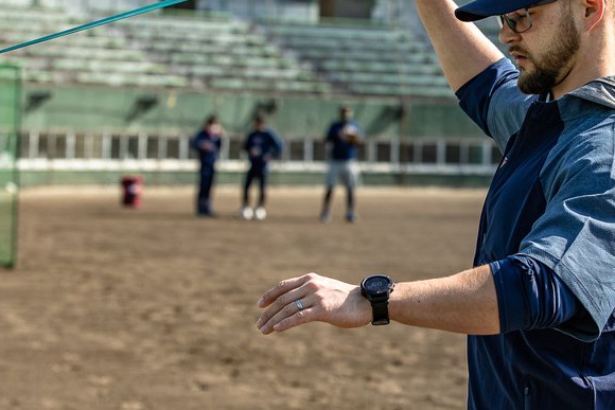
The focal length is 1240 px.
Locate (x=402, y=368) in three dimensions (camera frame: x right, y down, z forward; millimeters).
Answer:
(689, 1181, 9025)

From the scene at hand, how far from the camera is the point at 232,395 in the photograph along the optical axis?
8.11 m

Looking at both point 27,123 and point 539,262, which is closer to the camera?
point 539,262

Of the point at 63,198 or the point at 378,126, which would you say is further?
the point at 378,126

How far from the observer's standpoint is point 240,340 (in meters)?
10.1

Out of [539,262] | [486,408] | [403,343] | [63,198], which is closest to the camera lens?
[539,262]

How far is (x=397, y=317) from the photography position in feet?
7.15

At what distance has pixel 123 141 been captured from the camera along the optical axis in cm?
3188

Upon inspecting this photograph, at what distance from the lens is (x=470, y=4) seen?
2.61 metres

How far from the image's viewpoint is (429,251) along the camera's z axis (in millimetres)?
16671

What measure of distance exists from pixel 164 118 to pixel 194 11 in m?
5.15

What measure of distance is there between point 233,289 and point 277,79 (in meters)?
22.1

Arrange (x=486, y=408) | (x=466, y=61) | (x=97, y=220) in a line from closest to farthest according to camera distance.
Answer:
1. (x=486, y=408)
2. (x=466, y=61)
3. (x=97, y=220)

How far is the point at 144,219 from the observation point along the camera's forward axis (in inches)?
870

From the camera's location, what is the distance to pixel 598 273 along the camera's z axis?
6.99 ft

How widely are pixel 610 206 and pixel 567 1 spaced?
47 cm

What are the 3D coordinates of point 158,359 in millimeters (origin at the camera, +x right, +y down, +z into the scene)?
(-1086, 1130, 9249)

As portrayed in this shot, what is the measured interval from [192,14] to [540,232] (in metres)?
34.1

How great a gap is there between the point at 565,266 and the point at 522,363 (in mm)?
351

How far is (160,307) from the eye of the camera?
11.7 m

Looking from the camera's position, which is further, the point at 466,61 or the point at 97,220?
the point at 97,220

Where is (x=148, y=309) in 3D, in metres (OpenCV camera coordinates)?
(-1.45, 0.96, 11.59)

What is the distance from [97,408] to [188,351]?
1.95 metres
